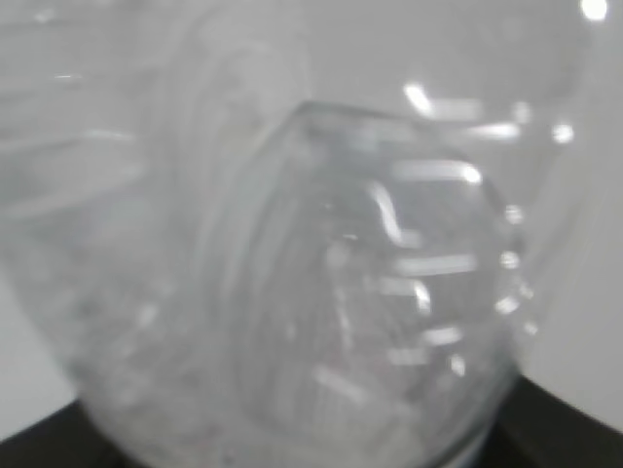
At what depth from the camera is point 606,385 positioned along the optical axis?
25.5 centimetres

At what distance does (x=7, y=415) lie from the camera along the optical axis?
0.319 m

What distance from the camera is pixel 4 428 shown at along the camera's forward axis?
0.316 metres

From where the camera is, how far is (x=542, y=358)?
0.277 m

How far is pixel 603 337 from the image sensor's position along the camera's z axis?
0.265 metres

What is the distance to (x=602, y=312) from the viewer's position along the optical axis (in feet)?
0.888

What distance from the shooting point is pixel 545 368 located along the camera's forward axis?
0.901 ft
